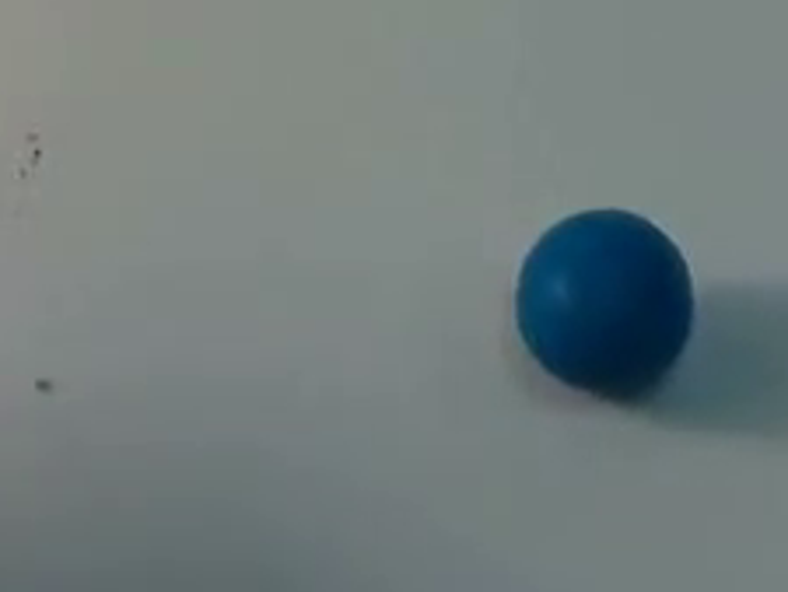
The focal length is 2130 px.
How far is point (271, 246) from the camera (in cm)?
55.3
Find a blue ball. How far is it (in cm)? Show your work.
Location: (604, 303)
Edges: (604, 211), (604, 394)
Span in pixels = 394 − 211 = 183 px
Real span ≈ 4.3 cm
Distance from the camera = focal length × real span / span in pixels = 2130 × 4.3 / 183 = 50.0 cm
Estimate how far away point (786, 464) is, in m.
0.507
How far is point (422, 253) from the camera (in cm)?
54.9
